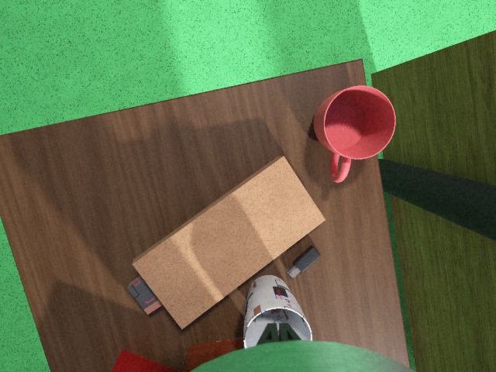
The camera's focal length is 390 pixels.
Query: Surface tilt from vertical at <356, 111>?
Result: Approx. 90°.
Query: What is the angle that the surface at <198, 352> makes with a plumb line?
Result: Approx. 0°.
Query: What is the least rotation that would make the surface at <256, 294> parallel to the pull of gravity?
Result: Approx. 5°.
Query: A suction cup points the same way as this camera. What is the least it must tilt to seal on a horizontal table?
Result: Approx. 9°.
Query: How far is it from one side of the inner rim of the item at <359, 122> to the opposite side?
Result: Approx. 77 mm.
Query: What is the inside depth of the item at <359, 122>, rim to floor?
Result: Approx. 78 mm.
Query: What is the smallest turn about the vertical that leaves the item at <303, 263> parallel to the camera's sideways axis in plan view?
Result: Approx. 44°.
